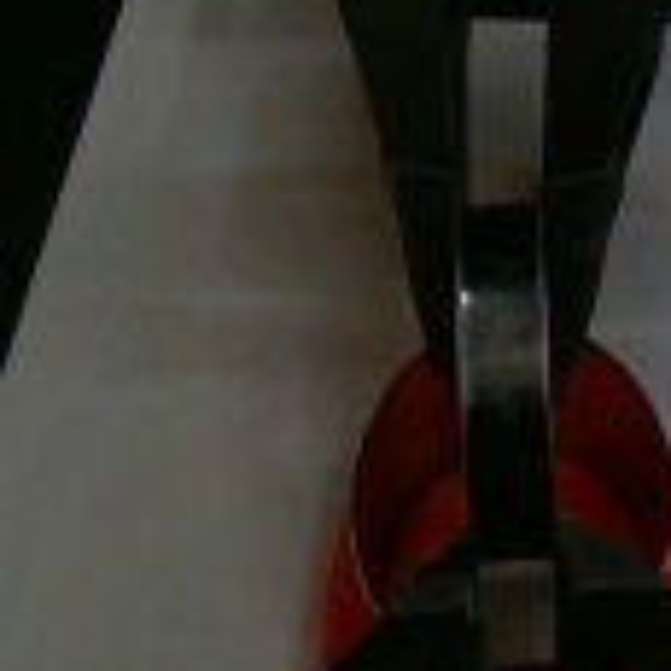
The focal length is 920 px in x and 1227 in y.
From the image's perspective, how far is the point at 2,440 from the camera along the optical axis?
0.742 ft

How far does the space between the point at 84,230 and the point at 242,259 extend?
0.044 meters

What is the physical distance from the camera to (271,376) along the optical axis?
0.739ft

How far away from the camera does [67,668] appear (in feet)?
0.649

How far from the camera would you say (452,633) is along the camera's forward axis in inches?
4.17

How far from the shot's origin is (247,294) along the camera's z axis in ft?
0.779

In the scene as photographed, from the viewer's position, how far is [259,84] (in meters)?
0.276

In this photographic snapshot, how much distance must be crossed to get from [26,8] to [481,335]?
0.227m

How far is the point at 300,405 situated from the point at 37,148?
0.106 meters

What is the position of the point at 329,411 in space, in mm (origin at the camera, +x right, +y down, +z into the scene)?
(-1, 14, 219)

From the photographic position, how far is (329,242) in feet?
0.801

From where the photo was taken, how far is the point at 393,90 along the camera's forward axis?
0.170m

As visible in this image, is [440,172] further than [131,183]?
No

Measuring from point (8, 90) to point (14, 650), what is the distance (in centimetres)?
14.1

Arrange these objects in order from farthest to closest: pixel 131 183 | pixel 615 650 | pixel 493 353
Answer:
pixel 131 183 → pixel 493 353 → pixel 615 650

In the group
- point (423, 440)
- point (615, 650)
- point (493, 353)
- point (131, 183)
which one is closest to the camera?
point (615, 650)

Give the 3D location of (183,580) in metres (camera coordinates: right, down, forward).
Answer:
(-0.033, 0.041, 0.203)

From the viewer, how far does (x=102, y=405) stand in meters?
0.227

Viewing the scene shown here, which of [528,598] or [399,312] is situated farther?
[399,312]

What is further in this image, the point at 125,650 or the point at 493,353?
the point at 125,650

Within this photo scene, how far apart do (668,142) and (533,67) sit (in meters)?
0.047

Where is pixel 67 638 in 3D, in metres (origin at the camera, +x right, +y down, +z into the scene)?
(-0.057, 0.049, 0.201)

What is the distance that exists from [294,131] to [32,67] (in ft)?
0.282
